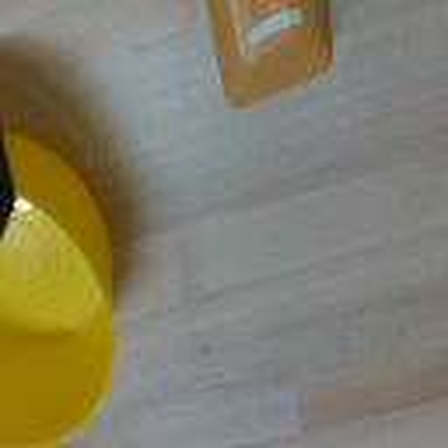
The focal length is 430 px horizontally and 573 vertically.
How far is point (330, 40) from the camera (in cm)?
17.9
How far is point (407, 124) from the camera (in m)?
0.207
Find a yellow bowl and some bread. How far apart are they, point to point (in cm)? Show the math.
Yellow bowl: pixel (43, 299), depth ~ 23.7 cm
Bread: pixel (267, 43), depth ~ 16.6 cm
Gap across the image ~ 14.1 cm
Depth gap = 23.7 - 16.6 = 7.1 cm
Distance = sqrt(gap across the image**2 + depth gap**2) = sqrt(14.1**2 + 7.1**2) = 15.8 cm
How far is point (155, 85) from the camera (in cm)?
19.5
